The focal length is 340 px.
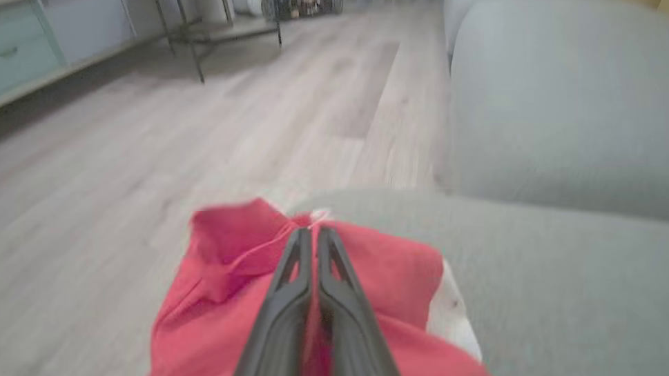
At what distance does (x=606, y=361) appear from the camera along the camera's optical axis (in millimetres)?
192

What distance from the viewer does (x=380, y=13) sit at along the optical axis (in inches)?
113.02

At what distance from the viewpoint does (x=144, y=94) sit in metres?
1.68

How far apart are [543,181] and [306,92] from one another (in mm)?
1266

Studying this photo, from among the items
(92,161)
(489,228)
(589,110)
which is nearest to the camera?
(489,228)

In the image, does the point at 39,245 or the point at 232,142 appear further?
the point at 232,142

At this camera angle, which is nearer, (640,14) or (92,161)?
(640,14)

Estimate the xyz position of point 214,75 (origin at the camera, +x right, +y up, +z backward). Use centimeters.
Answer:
(-66.0, 61.9, -184.3)

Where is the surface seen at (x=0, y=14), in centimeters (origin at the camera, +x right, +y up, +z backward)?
(-137.2, 72.4, -127.4)

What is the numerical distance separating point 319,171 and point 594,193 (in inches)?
28.92

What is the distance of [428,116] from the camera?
4.281ft

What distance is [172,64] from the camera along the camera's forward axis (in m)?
2.08

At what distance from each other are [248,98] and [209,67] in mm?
600

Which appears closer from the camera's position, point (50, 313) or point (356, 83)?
point (50, 313)

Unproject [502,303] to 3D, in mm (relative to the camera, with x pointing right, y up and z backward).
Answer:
(114, -78, -229)

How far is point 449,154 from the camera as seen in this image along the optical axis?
1.09 metres

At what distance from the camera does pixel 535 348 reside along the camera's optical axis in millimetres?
201

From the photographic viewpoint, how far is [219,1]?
109.67 inches

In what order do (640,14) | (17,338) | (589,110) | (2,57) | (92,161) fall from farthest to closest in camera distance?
1. (2,57)
2. (92,161)
3. (640,14)
4. (17,338)
5. (589,110)

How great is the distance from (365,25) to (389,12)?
0.49 meters

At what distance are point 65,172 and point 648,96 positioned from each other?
5.067 feet

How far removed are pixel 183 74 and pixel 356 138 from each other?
1270 mm

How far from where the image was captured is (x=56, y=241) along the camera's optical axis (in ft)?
2.76
